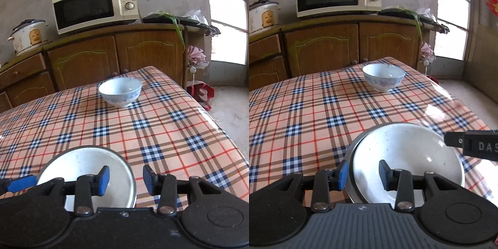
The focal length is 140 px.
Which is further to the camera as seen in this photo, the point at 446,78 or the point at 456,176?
the point at 446,78

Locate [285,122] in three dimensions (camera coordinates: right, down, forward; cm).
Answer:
(-20.8, -0.7, 29.8)

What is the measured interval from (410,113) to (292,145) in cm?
27.3

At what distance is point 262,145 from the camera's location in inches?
9.39

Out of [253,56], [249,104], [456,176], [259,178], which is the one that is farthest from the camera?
[253,56]

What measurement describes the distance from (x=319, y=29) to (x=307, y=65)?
193mm

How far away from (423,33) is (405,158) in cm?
130.3

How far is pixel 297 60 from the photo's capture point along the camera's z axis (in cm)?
58.9

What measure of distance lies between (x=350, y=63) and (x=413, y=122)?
1.760 ft

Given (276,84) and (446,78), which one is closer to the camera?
(276,84)

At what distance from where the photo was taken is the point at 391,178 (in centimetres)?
10.0

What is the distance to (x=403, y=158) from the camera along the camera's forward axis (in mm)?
203

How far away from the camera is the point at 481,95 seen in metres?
1.518

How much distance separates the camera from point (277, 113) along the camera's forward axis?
32.1cm

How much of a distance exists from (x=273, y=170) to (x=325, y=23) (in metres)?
0.650

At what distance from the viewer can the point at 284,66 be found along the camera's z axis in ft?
1.915

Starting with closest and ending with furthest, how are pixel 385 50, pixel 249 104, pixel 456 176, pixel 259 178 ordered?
1. pixel 456 176
2. pixel 259 178
3. pixel 249 104
4. pixel 385 50

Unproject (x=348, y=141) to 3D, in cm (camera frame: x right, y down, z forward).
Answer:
(-4.7, 3.1, 26.2)

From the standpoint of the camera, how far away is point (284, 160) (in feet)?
0.717

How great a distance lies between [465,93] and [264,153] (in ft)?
6.275

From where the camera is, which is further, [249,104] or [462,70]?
[462,70]

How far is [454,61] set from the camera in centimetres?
167.4

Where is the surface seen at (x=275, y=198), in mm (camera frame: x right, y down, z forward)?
(-49, 37, 53)
